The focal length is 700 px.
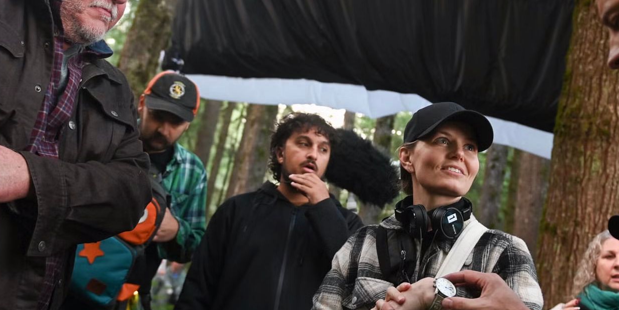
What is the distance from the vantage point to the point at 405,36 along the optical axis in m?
5.99

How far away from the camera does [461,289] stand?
2411 mm

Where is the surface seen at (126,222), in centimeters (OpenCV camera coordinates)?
(-65, 24, 252)

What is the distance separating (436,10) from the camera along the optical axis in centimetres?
591

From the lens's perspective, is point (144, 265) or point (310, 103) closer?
point (144, 265)

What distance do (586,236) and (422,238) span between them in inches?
79.6

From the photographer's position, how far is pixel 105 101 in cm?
262

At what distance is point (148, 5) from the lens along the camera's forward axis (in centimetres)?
606

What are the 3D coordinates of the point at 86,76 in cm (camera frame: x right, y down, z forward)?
(-82, -29, 258)

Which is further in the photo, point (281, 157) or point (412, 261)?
point (281, 157)

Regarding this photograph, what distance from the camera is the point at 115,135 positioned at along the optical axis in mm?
2643

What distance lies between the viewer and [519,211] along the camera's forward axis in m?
13.1

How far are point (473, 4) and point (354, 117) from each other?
12.9 metres

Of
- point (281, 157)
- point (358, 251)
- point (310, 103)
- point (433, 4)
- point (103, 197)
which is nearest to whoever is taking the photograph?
point (103, 197)

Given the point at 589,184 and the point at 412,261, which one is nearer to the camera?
the point at 412,261

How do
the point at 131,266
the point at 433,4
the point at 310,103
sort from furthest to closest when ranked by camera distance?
1. the point at 310,103
2. the point at 433,4
3. the point at 131,266

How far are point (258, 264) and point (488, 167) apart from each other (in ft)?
36.5

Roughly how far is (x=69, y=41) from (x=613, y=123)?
332 centimetres

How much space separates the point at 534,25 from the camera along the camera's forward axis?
5677 millimetres

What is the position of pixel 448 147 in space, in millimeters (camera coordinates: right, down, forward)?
(578, -32, 2883)

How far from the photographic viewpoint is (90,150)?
8.32ft

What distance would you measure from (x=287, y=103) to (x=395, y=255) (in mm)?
4480

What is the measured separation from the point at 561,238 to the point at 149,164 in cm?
279
